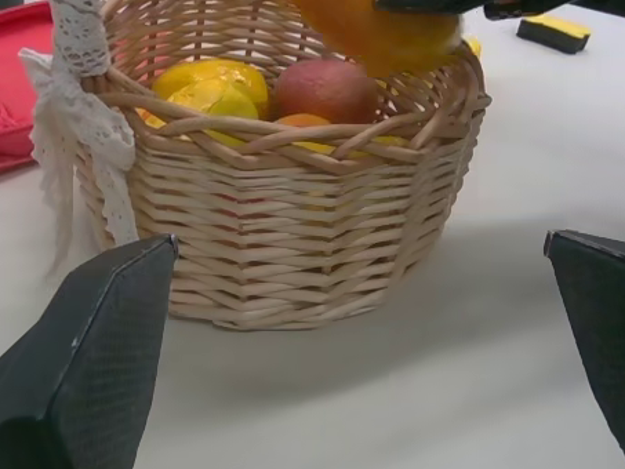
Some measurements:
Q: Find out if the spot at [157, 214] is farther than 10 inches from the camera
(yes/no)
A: No
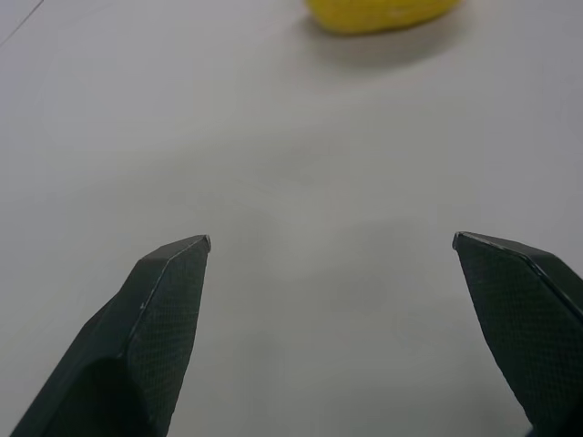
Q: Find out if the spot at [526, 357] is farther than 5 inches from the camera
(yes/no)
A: No
